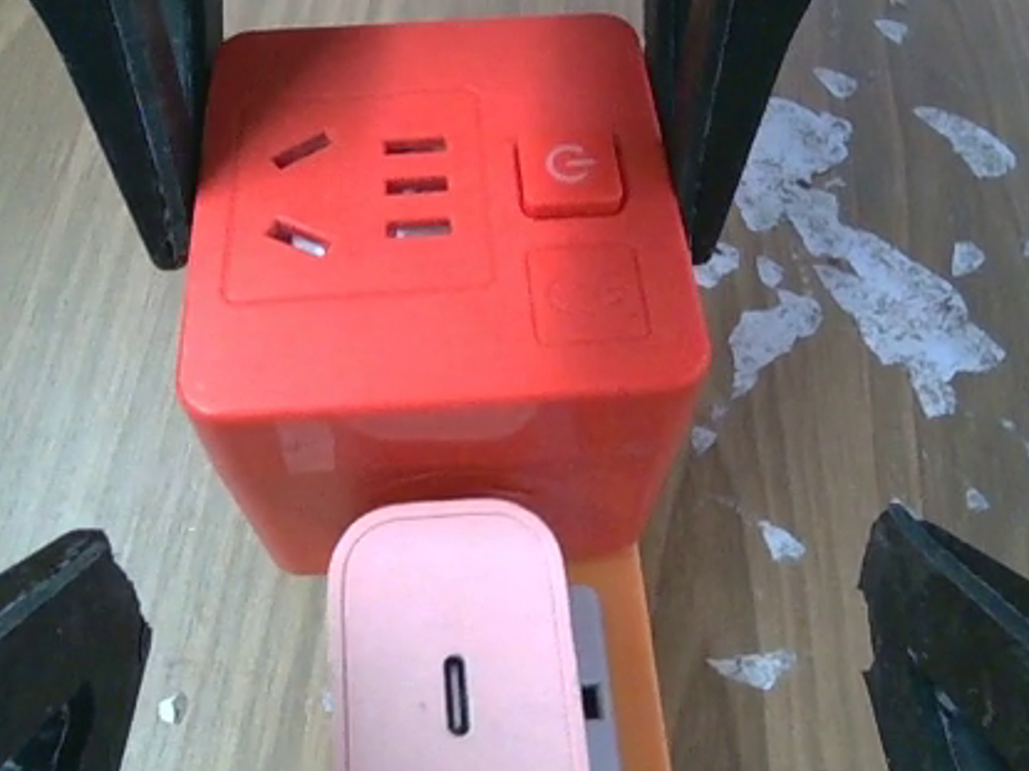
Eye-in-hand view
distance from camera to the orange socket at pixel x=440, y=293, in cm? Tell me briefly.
Along the camera's viewing axis, the orange socket at pixel x=440, y=293 is 11 cm out.
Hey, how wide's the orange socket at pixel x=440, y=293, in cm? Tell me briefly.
To fit around the orange socket at pixel x=440, y=293, the fingers should spread 6 cm.
